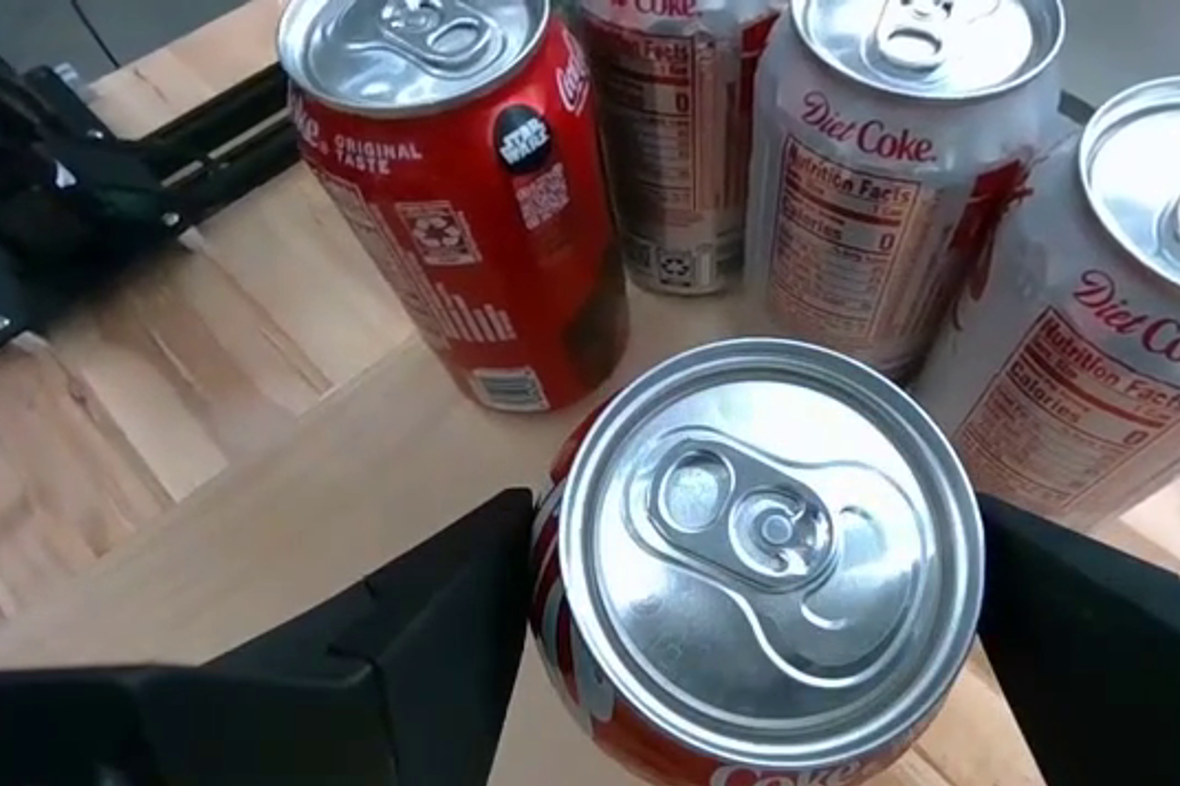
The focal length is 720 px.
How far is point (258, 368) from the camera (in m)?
0.42
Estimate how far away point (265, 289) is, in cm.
44.2
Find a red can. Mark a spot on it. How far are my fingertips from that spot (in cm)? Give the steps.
Where the fingertips would meet: at (765, 516), depth ≈ 10.9 cm
Red can: at (747, 560), depth ≈ 8.7 cm
Forward = object depth − fingertip depth = 8.7 − 10.9 = -2.2 cm
Right of the fingertips ≈ -0.4 cm
Down from the fingertips ≈ 0.2 cm
Straight-line distance = √(forward² + right² + down²) = √((-2.2)² + (-0.4)² + 0.2²) = 2.2 cm
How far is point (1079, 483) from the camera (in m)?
0.15
